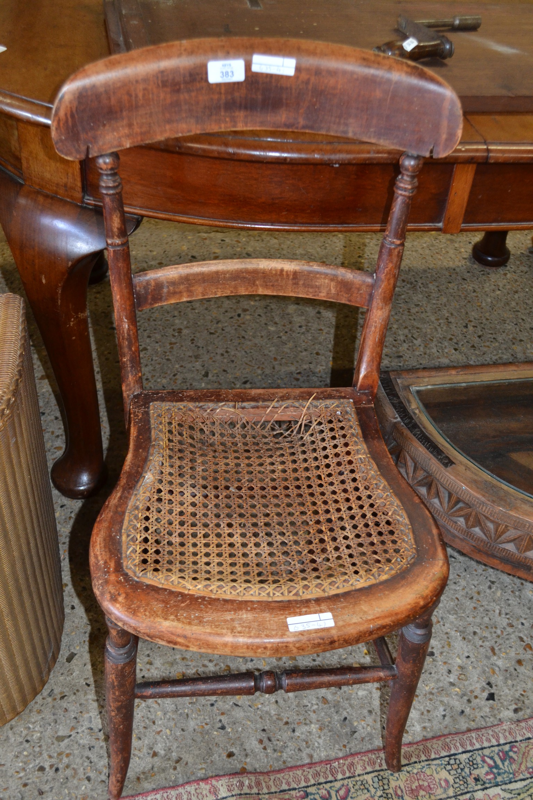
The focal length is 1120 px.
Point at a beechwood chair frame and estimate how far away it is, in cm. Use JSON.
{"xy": [276, 106], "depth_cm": 128.2}
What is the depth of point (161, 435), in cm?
140.9
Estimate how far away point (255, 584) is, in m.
1.257
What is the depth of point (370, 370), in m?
1.478
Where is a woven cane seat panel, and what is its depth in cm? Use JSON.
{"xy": [262, 503], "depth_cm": 136.7}
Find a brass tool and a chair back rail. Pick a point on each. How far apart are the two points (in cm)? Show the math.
Brass tool: at (426, 38), depth ≈ 164.6 cm
Chair back rail: at (253, 102), depth ≈ 127.8 cm
Gap in the image plane ≈ 31.8 cm
Depth gap = 164.6 - 127.8 = 36.8 cm
Distance = √(gap in the image plane² + depth gap²) = √(31.8² + 36.8²) = 48.6 cm
